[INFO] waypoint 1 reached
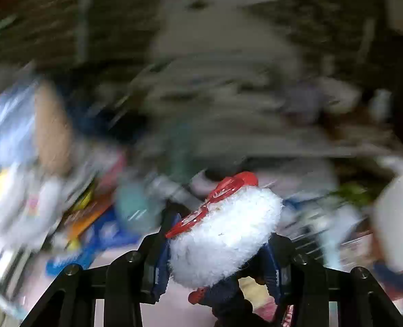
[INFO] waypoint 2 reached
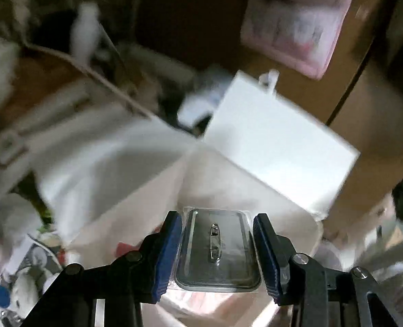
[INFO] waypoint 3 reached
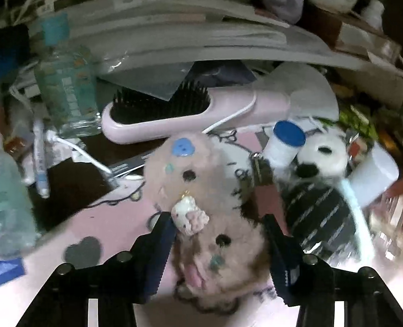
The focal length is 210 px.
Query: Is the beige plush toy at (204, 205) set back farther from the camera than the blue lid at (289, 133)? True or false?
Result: false
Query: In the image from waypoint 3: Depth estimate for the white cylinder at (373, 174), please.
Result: I'd say 0.140 metres.
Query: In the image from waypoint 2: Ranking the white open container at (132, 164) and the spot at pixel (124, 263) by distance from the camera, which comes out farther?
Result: The white open container at (132, 164) sits farther back.
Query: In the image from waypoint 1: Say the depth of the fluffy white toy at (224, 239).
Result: Somewhere near 0.087 metres.
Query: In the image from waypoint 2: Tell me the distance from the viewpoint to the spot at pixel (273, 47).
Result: Roughly 0.350 metres.
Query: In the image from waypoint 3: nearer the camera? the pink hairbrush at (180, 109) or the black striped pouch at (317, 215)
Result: The black striped pouch is closer.
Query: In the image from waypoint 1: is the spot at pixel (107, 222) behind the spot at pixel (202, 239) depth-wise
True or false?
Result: true
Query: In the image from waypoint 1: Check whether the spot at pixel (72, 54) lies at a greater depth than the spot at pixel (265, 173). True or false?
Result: true
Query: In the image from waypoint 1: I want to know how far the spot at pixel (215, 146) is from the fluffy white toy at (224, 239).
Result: Approximately 0.269 metres.
